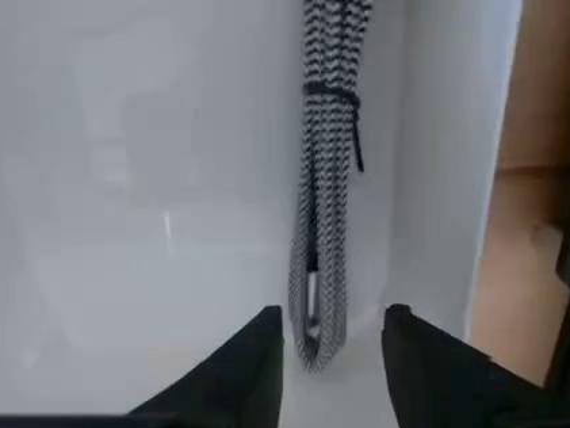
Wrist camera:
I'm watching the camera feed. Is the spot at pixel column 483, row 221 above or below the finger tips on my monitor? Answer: above
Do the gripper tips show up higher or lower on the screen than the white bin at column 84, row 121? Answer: lower
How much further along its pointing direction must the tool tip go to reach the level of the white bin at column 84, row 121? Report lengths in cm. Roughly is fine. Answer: 4 cm
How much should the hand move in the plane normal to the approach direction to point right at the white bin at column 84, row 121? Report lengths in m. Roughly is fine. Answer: 0.08 m to the left / 0.04 m up
